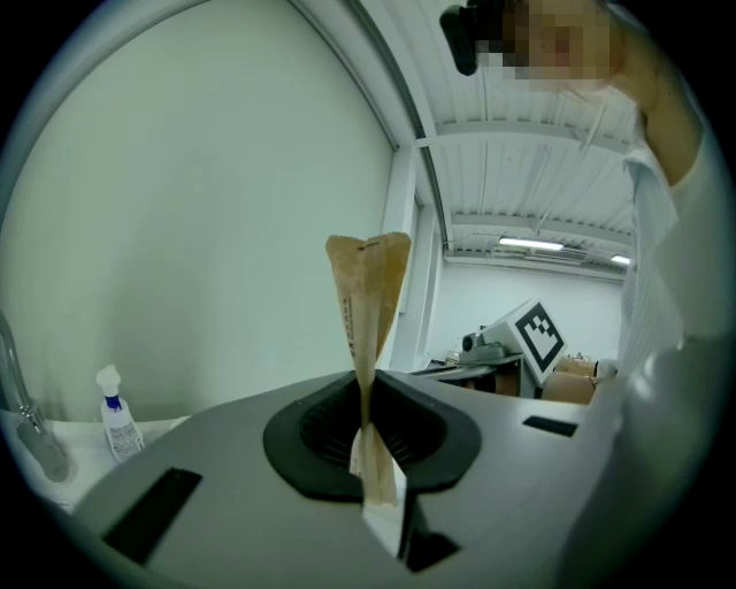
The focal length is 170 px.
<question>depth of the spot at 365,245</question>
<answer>Roughly 9.8 cm.</answer>
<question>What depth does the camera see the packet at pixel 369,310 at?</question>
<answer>Roughly 9.3 cm.</answer>
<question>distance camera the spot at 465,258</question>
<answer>Roughly 345.3 cm.</answer>
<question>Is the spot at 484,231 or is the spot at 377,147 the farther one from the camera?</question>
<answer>The spot at 484,231.</answer>
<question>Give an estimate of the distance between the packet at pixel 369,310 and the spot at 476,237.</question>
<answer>Roughly 384.8 cm.</answer>
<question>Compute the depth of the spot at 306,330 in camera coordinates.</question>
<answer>Roughly 67.9 cm.</answer>
